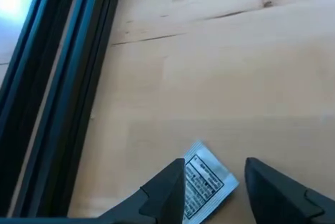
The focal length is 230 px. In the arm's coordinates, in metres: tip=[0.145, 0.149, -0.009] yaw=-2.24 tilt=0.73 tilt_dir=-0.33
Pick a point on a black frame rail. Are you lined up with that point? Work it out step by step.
Black frame rail: pixel (46, 121)
Spot straight below the gripper: (218, 171)
Offset right in the image: about -0.104 m
Offset up in the image: about 0.034 m
Image right, in the arm's axes = (cos(yaw), sin(yaw)) = (cos(-2.24), sin(-2.24)) = (-0.620, -0.784)
Image up, in the arm's axes = (-sin(yaw), cos(yaw)) = (0.784, -0.620)
Move = offset right * image right + offset up * image up = -0.104 * (-0.620, -0.784) + 0.034 * (0.784, -0.620) = (0.091, 0.060) m
Goal = tip + move = (0.145, 0.149) + (0.091, 0.060) = (0.236, 0.209) m
Length of the move = sqrt(0.091^2 + 0.060^2) = 0.109 m
Lined up (within 0.02 m)? 0.109 >= 0.02, so no
